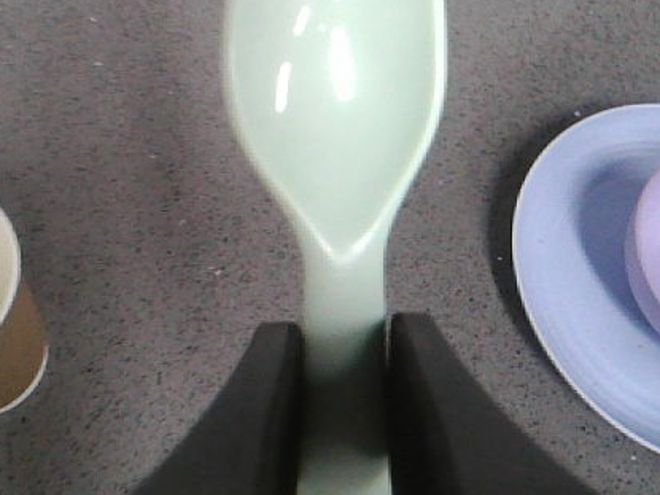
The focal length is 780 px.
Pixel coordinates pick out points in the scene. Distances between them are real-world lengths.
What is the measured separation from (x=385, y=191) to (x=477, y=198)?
1.252ft

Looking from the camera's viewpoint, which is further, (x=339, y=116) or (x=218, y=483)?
(x=339, y=116)

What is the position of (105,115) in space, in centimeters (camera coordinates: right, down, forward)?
(-14.0, -8.3, 48.9)

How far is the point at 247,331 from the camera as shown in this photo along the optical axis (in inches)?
17.54

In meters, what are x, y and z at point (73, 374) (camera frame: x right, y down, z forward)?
(-0.135, 0.067, 0.428)

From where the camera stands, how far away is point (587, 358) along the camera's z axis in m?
0.445

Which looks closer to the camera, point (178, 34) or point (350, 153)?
point (350, 153)

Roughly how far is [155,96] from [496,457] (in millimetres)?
451

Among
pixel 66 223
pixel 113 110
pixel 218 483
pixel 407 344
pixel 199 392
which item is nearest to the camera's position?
pixel 218 483

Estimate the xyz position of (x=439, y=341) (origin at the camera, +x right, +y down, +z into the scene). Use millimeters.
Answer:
(15, 13, 108)

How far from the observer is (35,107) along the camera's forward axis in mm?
486

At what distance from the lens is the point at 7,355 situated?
34.1 centimetres

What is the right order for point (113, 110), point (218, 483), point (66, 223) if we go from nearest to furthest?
point (218, 483) → point (66, 223) → point (113, 110)

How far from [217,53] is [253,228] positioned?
0.425ft

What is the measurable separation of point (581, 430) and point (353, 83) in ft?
1.220

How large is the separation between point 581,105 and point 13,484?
40.9 cm

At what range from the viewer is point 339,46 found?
121 millimetres

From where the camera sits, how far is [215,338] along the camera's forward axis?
1.451 ft

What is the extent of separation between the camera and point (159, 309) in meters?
0.446

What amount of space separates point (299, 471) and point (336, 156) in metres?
0.045

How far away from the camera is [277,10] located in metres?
0.122

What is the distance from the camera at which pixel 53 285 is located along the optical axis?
445 mm

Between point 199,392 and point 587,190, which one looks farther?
point 587,190
